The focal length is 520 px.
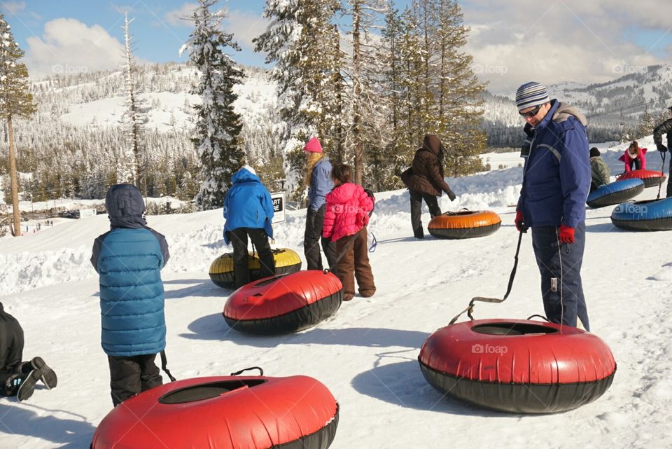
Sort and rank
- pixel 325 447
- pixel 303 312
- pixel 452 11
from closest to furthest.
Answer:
pixel 325 447 < pixel 303 312 < pixel 452 11

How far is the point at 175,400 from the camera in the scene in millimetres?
3201

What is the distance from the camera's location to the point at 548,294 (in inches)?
165

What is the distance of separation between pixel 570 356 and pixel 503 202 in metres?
11.4

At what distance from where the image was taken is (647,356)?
4.11m

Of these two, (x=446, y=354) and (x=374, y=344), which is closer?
(x=446, y=354)

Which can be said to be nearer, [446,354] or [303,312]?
[446,354]

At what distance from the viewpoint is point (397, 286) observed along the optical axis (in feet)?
24.8

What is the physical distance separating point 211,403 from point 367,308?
3842 mm

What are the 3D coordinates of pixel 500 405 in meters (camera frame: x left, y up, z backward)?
(-1.09, -1.19, -3.43)

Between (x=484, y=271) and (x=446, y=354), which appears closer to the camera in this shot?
(x=446, y=354)

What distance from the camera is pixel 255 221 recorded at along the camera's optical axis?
7191 millimetres

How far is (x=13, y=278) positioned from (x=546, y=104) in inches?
516

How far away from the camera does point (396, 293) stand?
23.4ft

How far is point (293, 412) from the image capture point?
9.56 ft

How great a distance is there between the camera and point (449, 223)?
32.9 feet

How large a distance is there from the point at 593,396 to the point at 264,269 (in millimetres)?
5132

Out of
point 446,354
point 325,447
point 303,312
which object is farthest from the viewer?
point 303,312

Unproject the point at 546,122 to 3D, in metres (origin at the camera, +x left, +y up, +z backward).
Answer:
(-1.63, 0.78, -4.01)

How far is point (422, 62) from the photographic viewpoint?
33.0 m

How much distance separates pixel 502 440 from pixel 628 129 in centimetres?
8956

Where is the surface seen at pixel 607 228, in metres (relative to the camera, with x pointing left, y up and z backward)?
(-5.09, -0.08, -9.70)

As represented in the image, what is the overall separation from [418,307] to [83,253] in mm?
10039
